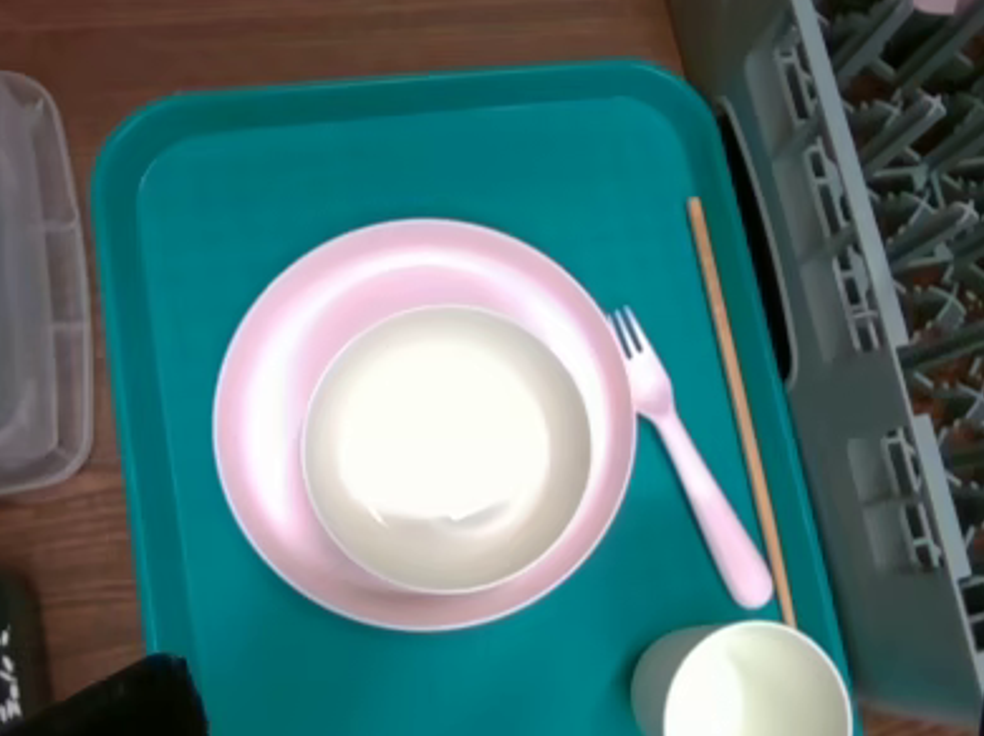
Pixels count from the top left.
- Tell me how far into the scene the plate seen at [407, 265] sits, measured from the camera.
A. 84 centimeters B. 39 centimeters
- B
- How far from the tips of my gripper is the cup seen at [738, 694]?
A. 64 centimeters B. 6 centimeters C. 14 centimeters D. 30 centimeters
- D
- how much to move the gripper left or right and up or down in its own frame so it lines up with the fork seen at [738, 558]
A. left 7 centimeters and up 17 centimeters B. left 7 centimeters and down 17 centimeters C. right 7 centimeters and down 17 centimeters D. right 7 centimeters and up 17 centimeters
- C
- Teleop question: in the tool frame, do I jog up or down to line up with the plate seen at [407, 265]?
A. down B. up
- A
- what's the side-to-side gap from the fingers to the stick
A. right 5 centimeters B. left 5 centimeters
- A
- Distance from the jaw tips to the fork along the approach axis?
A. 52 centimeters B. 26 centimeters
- B
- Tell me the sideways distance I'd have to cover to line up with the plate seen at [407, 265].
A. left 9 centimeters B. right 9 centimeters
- A
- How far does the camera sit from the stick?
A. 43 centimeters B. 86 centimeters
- A
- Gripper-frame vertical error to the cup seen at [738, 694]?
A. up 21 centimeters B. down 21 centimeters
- B
